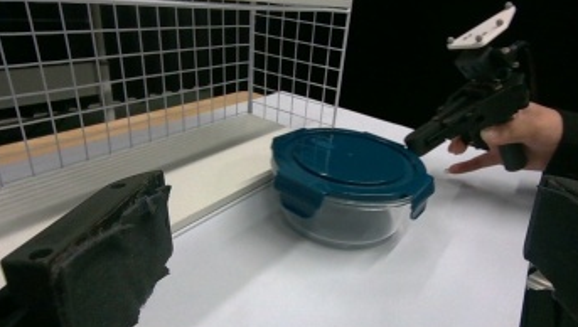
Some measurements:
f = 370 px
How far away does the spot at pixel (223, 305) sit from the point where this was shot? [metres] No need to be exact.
Depth: 0.26 m.
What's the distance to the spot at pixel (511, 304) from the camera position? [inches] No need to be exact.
Approximately 11 in.
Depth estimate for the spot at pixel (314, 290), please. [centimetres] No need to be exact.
Looks like 28 cm.
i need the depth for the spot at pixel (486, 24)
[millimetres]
Estimated at 360 mm.
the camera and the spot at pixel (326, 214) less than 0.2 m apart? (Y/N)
N.
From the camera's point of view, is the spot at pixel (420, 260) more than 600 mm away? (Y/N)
N.
